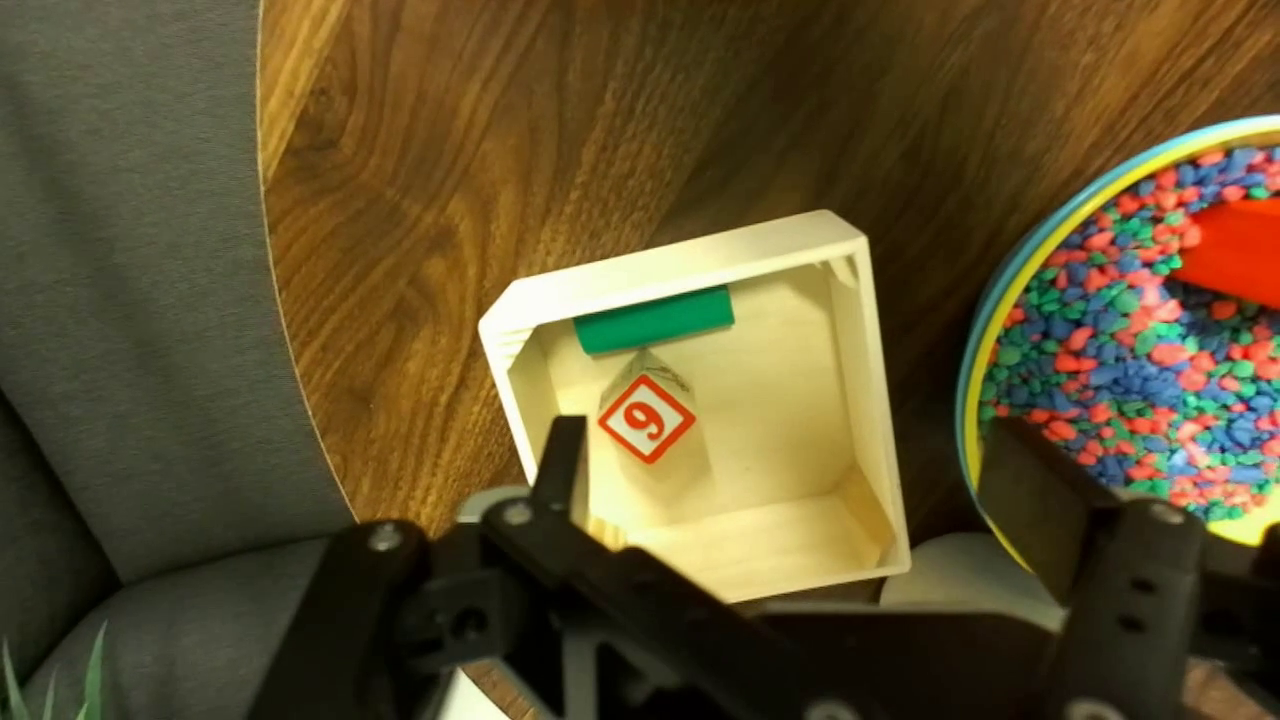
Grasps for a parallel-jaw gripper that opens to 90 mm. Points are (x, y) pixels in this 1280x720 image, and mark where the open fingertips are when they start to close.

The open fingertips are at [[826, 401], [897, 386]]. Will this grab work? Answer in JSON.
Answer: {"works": true}

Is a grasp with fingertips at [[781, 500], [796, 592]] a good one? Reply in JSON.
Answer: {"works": true}

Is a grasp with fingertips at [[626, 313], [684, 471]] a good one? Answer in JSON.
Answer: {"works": true}

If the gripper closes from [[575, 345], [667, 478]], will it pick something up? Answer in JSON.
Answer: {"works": false, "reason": "blocked"}

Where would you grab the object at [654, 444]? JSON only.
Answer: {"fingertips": [[600, 357], [691, 435]]}

